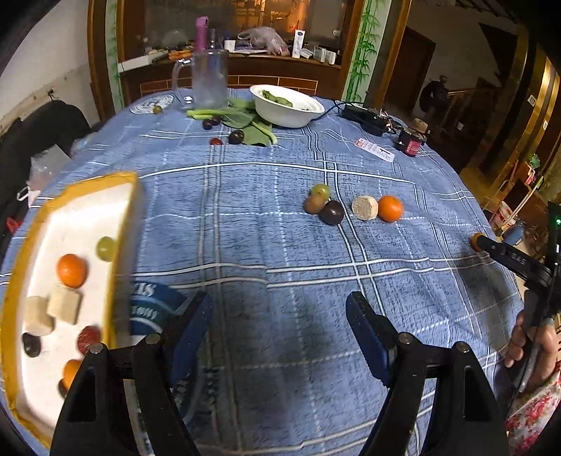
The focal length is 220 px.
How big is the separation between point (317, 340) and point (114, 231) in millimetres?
243

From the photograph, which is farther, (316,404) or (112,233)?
(112,233)

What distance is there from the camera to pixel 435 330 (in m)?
0.166

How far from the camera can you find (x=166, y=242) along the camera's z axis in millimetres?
199

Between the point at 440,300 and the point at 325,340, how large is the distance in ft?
0.503

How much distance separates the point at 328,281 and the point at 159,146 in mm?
330

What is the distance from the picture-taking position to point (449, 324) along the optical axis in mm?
167

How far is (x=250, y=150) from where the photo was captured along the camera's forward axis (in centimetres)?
29.0

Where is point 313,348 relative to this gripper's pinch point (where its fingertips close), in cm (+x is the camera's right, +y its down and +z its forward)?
(2.8, 5.6, 2.7)

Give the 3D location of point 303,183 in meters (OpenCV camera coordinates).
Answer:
(0.031, -0.068, 0.273)

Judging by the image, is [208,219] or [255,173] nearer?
[208,219]

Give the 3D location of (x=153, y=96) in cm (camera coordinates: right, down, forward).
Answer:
(-38.0, -41.9, 46.3)

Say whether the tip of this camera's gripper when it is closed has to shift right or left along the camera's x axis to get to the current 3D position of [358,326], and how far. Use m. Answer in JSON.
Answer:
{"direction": "right", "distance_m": 0.037}

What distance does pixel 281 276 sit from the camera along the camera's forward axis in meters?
0.195

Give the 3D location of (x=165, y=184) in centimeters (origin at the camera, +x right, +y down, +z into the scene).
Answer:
(-14.6, -6.6, 24.3)

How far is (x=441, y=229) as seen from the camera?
0.261 m

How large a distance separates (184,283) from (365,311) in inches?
5.99

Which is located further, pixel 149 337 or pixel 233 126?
pixel 233 126

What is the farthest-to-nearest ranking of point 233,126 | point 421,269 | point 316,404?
1. point 233,126
2. point 421,269
3. point 316,404

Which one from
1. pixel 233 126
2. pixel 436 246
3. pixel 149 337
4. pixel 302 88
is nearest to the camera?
pixel 149 337

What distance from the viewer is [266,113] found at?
13.83 inches

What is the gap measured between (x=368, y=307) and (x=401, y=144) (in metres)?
0.463

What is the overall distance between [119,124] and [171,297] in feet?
1.525

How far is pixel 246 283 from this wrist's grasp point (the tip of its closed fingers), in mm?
61

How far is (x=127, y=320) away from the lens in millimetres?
138

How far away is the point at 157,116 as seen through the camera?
1.253 ft

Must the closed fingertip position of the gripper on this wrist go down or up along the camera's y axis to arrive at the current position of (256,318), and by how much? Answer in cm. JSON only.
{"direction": "down", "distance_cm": 3.3}
